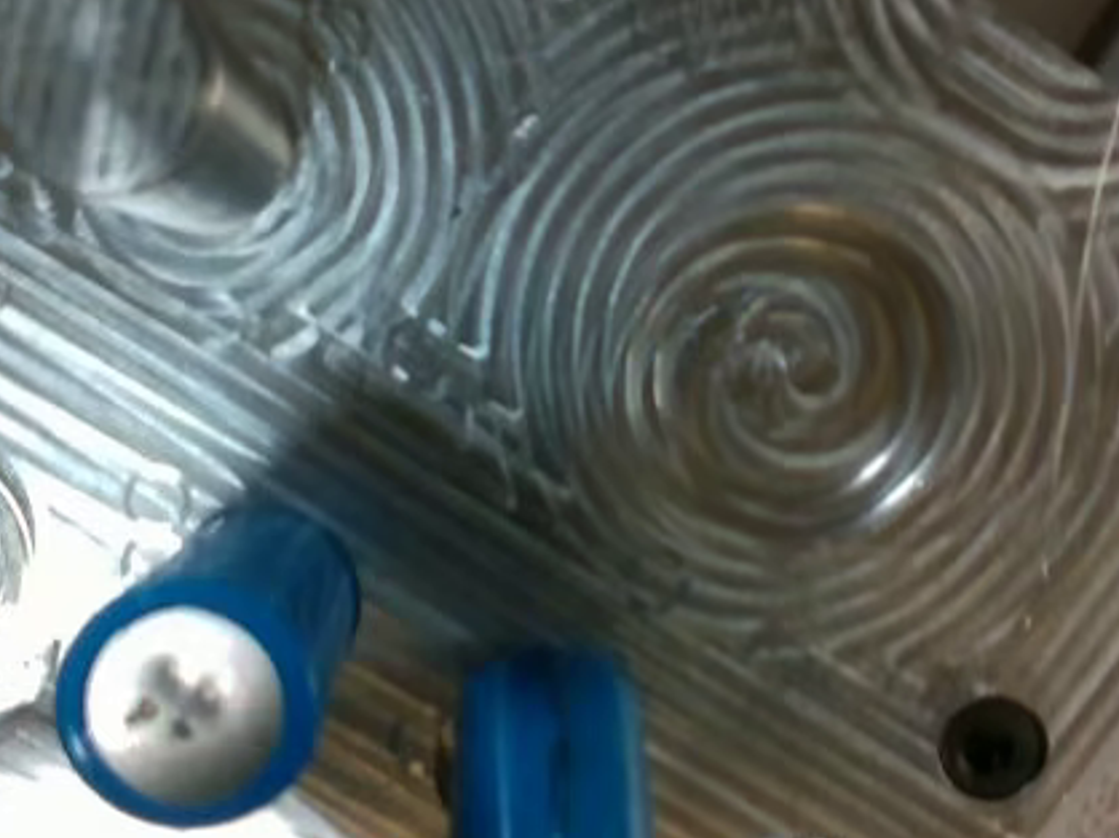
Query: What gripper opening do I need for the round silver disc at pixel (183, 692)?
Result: 1.4 cm.
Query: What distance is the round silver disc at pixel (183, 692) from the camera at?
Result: 11.4 cm.
